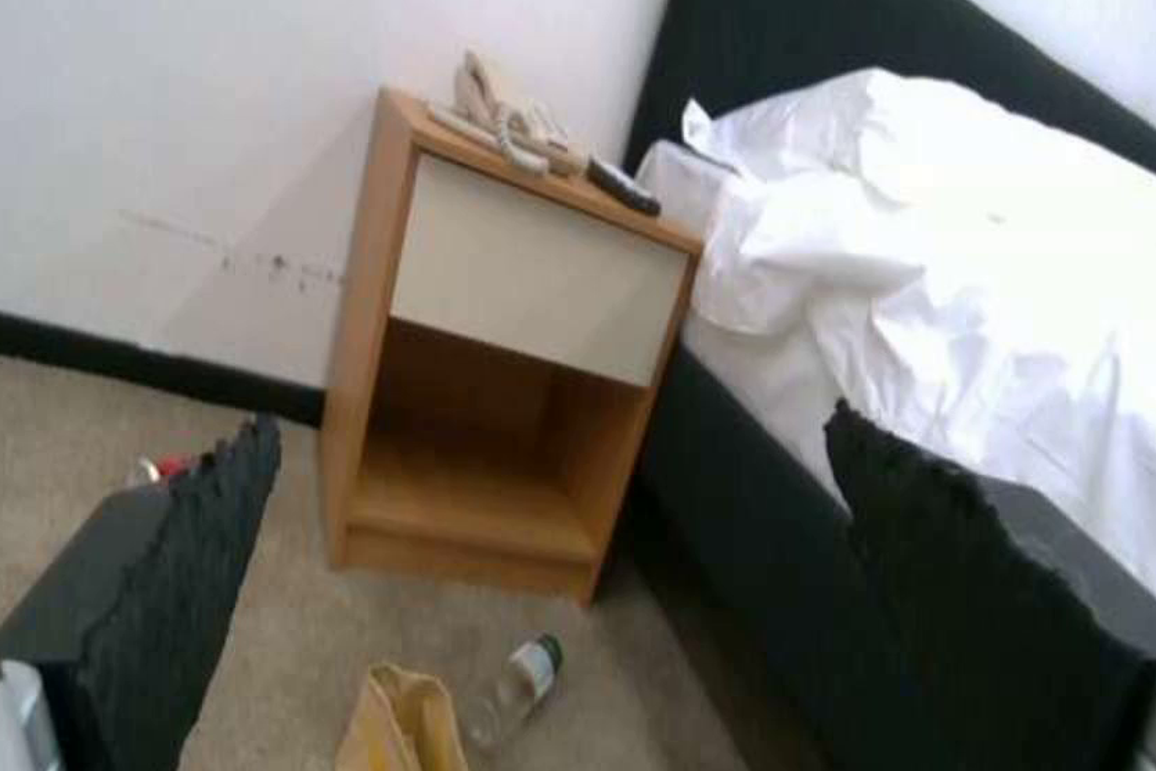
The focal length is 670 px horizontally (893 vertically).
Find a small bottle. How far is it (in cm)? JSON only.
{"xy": [503, 706], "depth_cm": 83.4}
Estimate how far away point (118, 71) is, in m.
0.91
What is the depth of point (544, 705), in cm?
86.1
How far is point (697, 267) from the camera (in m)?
0.88
